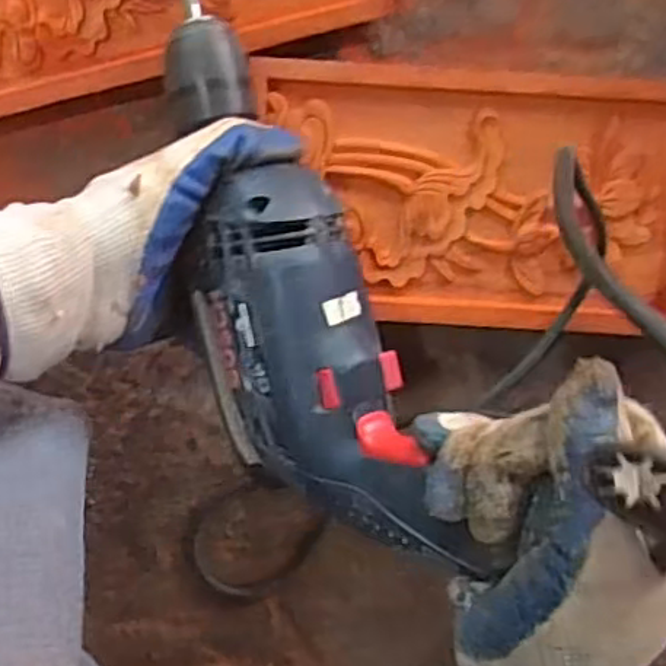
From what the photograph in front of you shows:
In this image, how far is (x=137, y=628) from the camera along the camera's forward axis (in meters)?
0.529

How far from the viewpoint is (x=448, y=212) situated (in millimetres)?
478

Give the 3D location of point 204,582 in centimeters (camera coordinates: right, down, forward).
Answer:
(-8.1, 15.5, 52.4)

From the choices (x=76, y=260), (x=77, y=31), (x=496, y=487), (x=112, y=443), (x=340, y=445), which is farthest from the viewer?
(x=112, y=443)

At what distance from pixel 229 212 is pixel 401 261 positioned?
0.464ft

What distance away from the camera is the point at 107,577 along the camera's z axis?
517mm

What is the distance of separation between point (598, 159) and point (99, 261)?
284mm

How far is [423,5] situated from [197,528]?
328mm

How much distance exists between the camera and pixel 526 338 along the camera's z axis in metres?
0.500

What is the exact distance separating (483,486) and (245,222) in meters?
0.147

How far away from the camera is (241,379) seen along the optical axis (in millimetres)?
374

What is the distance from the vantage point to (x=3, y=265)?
1.006 ft

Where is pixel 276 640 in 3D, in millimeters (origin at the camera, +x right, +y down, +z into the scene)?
(-37, 195, 537)

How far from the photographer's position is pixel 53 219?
0.329m

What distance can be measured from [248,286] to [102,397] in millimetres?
177

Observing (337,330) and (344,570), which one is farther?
(344,570)

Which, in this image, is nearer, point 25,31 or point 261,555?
point 25,31

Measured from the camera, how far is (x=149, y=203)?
0.343 meters

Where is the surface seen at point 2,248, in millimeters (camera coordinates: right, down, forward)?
(-124, -32, 309)

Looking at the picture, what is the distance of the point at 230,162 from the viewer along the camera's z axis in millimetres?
363

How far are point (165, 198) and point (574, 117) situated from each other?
0.246 meters

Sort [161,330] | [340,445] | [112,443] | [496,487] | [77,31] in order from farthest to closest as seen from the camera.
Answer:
[112,443] → [77,31] → [161,330] → [340,445] → [496,487]

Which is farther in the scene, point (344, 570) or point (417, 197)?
point (344, 570)
